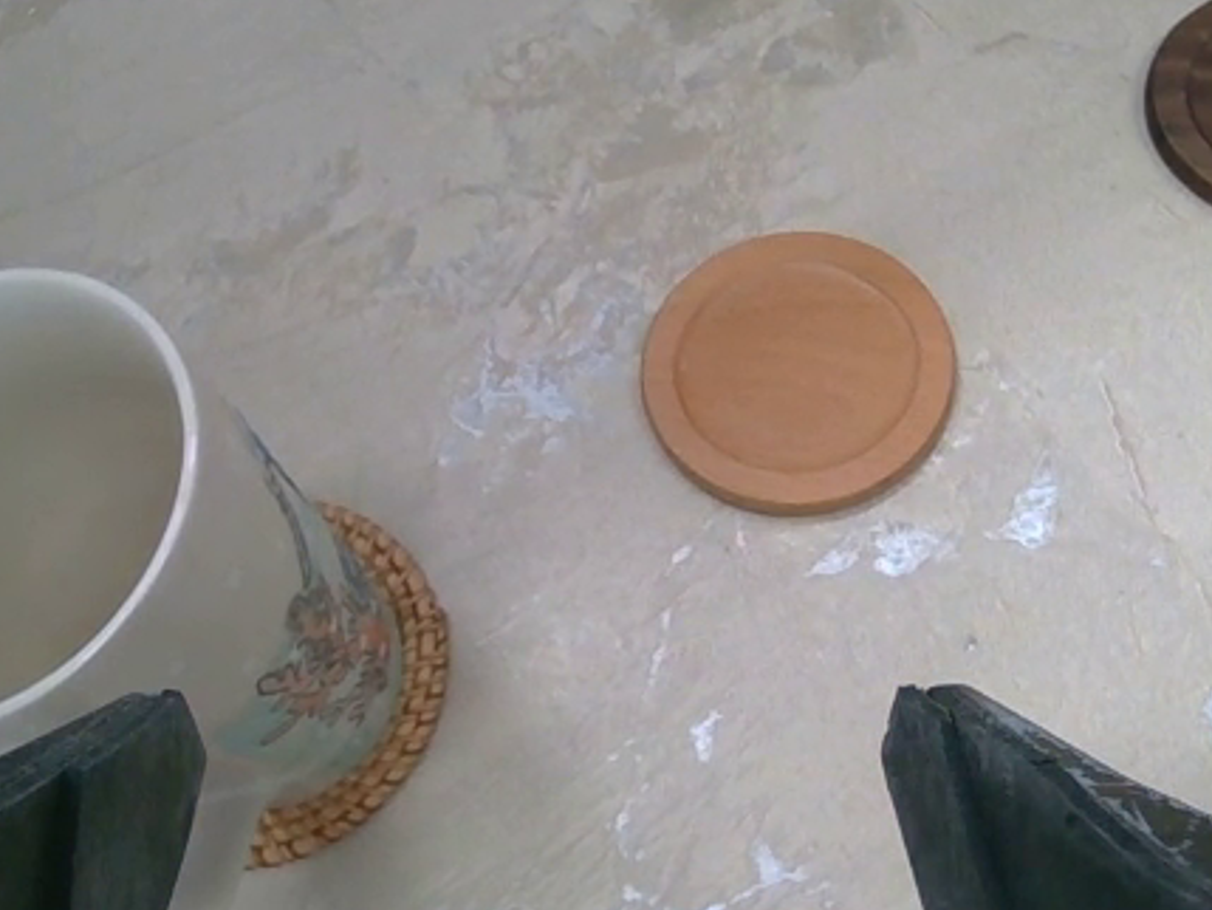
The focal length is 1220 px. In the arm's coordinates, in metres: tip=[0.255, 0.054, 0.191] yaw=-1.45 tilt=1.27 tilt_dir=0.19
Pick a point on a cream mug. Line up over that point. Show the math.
Cream mug: pixel (32, 546)
Where the gripper would land: (726, 905)
Error right in the image ≈ -0.152 m
Error up in the image ≈ 0.075 m
Image right, in the arm's axes = (cos(yaw), sin(yaw)) = (cos(-1.45), sin(-1.45)) = (0.121, -0.993)
Image up, in the arm's axes = (-sin(yaw), cos(yaw)) = (0.993, 0.121)
Move = error right × image right + error up × image up = -0.152 × (0.121, -0.993) + 0.075 × (0.993, 0.121) = (0.056, 0.160) m
Target = tip + move = (0.255, 0.054) + (0.056, 0.160) = (0.311, 0.214) m
Length of the move = √(0.056² + 0.160²) = 0.170 m
Lined up already (within 0.02 m)? 0.170 ≥ 0.02, so no
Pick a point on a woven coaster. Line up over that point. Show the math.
Woven coaster: pixel (323, 818)
Where the gripper would land: (726, 905)
Error right in the image ≈ -0.108 m
Error up in the image ≈ 0.024 m
Image right, in the arm's axes = (cos(yaw), sin(yaw)) = (cos(-1.45), sin(-1.45)) = (0.121, -0.993)
Image up, in the arm's axes = (-sin(yaw), cos(yaw)) = (0.993, 0.121)
Move = error right × image right + error up × image up = -0.108 × (0.121, -0.993) + 0.024 × (0.993, 0.121) = (0.011, 0.110) m
Target = tip + move = (0.255, 0.054) + (0.011, 0.110) = (0.266, 0.164) m
Length of the move = √(0.011² + 0.110²) = 0.111 m
Lined up already (within 0.02 m)? 0.111 ≥ 0.02, so no
